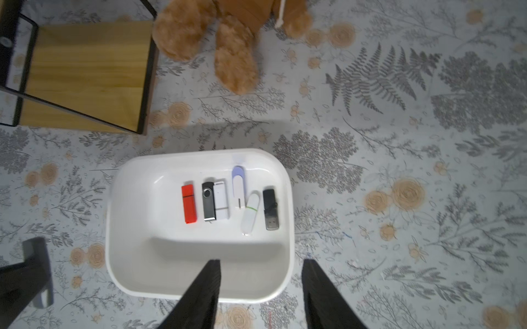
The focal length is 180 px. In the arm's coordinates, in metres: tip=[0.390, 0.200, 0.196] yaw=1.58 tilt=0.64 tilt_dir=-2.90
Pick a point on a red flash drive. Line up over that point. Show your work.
Red flash drive: pixel (187, 190)
Spot straight below the gripper: (283, 222)
Offset right in the picture ~ -0.152 m
Offset up in the picture ~ 0.043 m
Picture right, in the arm's axes = (cos(yaw), sin(yaw)) = (cos(1.58), sin(1.58)) = (-0.009, 1.000)
Picture up, in the arm's axes = (-sin(yaw), cos(yaw)) = (-1.000, -0.009)
Move = offset right * picture right + offset up * picture up = -0.152 * (-0.009, 1.000) + 0.043 * (-1.000, -0.009) = (-0.042, -0.152) m
New position = tip + move = (0.390, 0.200) + (-0.042, -0.152) = (0.348, 0.048) m
Length of the move = sqrt((-0.042)**2 + (-0.152)**2) = 0.158 m
Lined up to begin with (within 0.02 m)? 0.158 >= 0.02, so no
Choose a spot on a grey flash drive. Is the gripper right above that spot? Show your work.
Grey flash drive: pixel (207, 186)
Spot straight below the gripper: (283, 222)
Offset right in the picture ~ -0.117 m
Offset up in the picture ~ 0.048 m
Picture right, in the arm's axes = (cos(yaw), sin(yaw)) = (cos(1.58), sin(1.58)) = (-0.009, 1.000)
Picture up, in the arm's axes = (-sin(yaw), cos(yaw)) = (-1.000, -0.009)
Move = offset right * picture right + offset up * picture up = -0.117 * (-0.009, 1.000) + 0.048 * (-1.000, -0.009) = (-0.047, -0.117) m
New position = tip + move = (0.390, 0.200) + (-0.047, -0.117) = (0.343, 0.083) m
Length of the move = sqrt((-0.047)**2 + (-0.117)**2) = 0.126 m
Lined up (within 0.02 m)? 0.126 >= 0.02, so no
